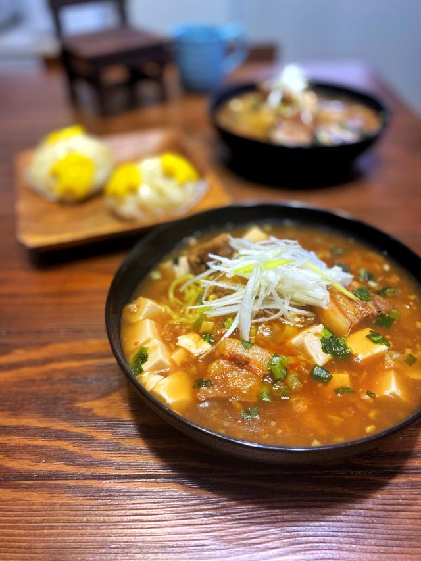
The rice ball near (153, 187) has a depth from the camera of 64.2 cm.
In this image, the depth of the white tofu cube near (364, 345) is roughly 47.2 cm.
In the real scene, the wooden tray near (94, 211) and the white tofu cube near (364, 345) are separated by 31.1 cm, point to point.
The camera sees the blue ceramic cup at a depth of 89.8 cm.
A straight line from the blue ceramic cup near (208, 53) to the black ceramic bowl near (293, 155) would be 30.1 cm long.
The z-distance from the camera to the black ceramic bowl near (293, 155) is 67.2 cm.
In this image, the depth of the wooden tray is roughly 65.6 cm.
The range from the camera to point (350, 133) is 74.5 cm.
